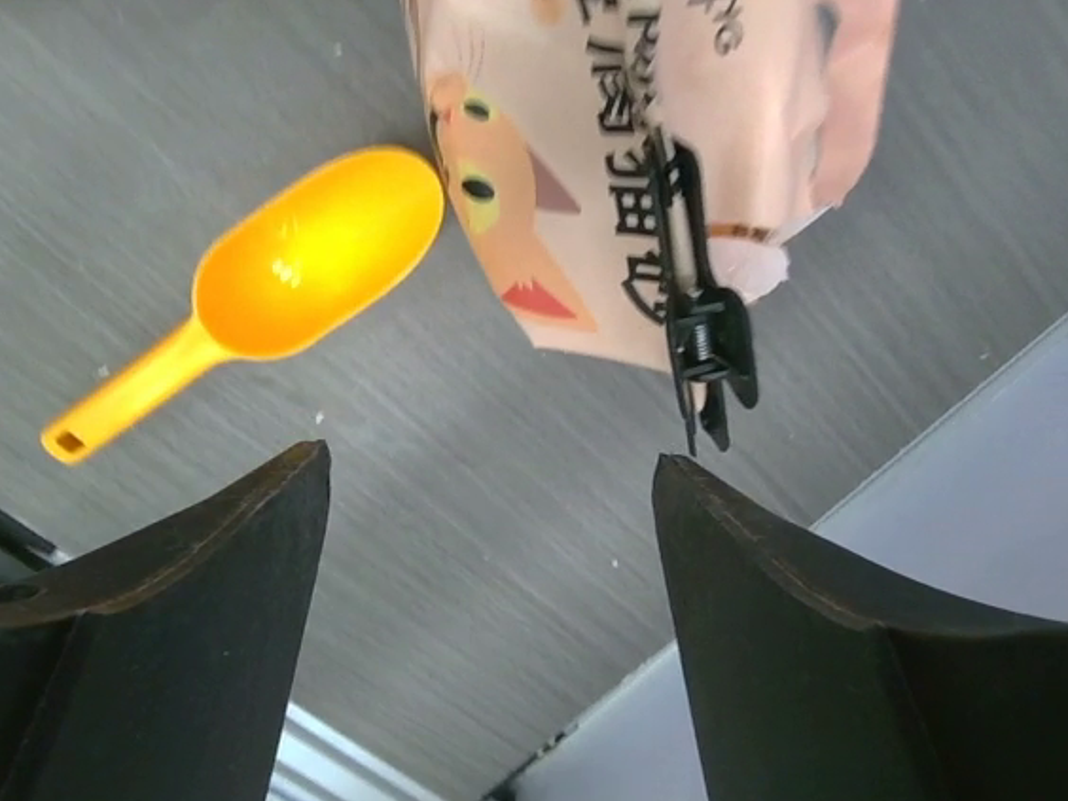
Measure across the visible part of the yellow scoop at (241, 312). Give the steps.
Real size ≈ 5.2 cm
Endpoints: (203, 259), (273, 358)
Apparent size = sqrt((273 - 203)^2 + (358 - 259)^2) = 121 px
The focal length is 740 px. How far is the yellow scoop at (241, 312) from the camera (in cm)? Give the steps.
Depth = focal length * real size / apparent size = 740 * 5.2 / 121 = 31.8 cm
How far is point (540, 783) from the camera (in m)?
0.519
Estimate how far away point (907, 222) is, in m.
0.391
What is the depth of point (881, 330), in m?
0.411
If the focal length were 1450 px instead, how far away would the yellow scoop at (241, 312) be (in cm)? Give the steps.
Depth = focal length * real size / apparent size = 1450 * 5.2 / 121 = 62.3 cm
